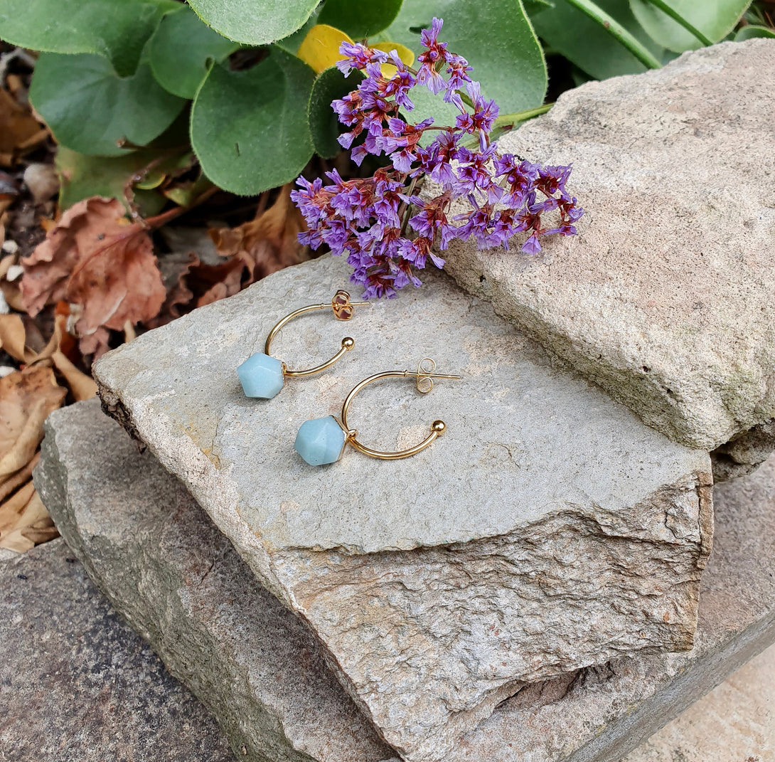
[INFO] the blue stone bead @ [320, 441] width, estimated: 0.011 m.
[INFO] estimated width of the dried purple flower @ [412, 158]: 0.068 m.
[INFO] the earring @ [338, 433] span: 0.039 m.
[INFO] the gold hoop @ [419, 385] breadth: 0.020 m.
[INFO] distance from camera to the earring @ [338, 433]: 0.280 m.
